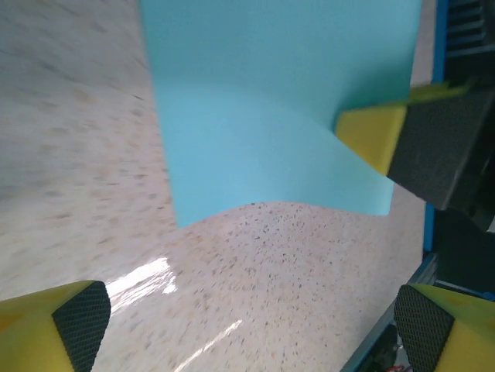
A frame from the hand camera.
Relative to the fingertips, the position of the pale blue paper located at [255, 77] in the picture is higher.
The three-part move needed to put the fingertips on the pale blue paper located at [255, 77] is 0.1 centimetres right, 4.9 centimetres up and 11.9 centimetres forward.
